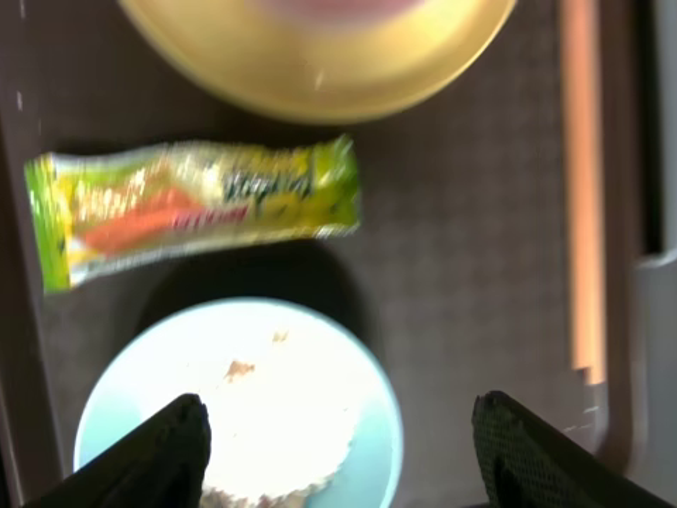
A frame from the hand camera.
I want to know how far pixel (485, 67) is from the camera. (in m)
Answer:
Around 0.221 m
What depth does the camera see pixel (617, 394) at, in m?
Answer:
Around 0.241 m
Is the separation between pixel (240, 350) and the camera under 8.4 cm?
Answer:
No
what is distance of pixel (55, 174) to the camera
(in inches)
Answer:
Around 7.0 in
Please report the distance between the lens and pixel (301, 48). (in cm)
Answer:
Around 20.1 cm
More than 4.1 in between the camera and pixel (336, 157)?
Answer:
Yes
